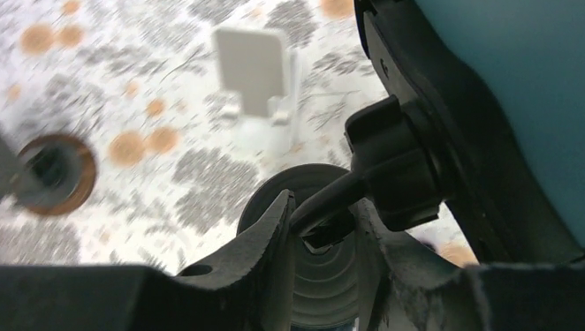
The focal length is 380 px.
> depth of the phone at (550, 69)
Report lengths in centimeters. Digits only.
6.2
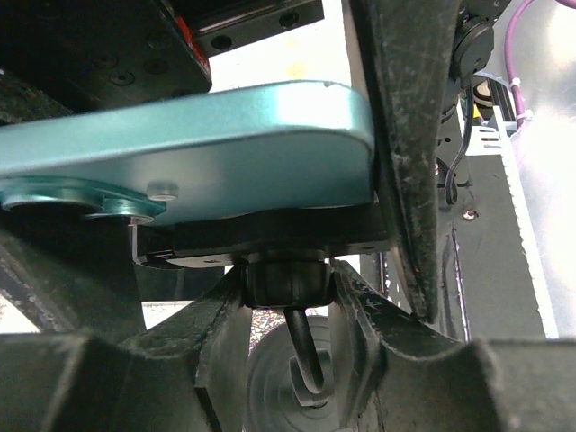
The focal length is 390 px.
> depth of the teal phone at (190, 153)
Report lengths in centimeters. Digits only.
6.4
